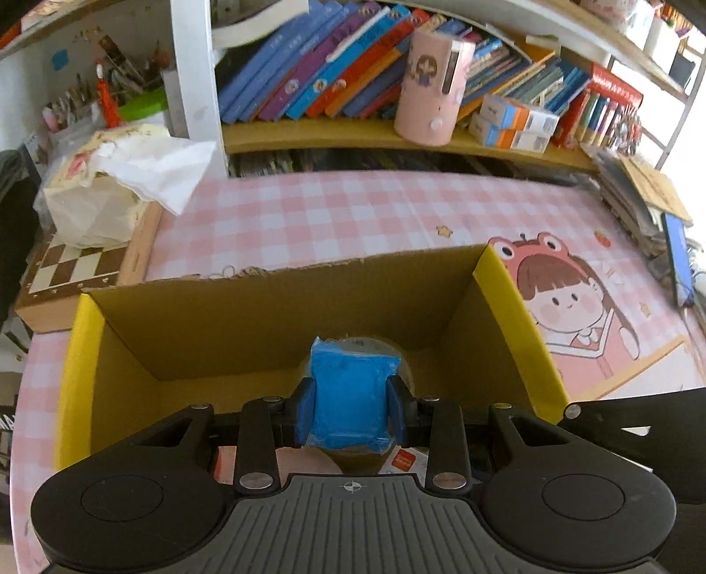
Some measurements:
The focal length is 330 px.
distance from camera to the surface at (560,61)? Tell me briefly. 16.1in or so.
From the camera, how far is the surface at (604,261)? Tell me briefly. That's 15.2in.
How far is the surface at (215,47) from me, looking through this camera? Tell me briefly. 10.7in.
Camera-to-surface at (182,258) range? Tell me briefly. Maybe 12.1in.
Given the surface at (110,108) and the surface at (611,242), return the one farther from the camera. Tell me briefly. The surface at (611,242), by depth.
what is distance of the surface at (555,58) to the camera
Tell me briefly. The surface at (555,58) sits about 16.1in away.
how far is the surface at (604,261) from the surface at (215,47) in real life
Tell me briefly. About 23.6in.
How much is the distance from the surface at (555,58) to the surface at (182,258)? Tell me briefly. That's roughly 28.4in.
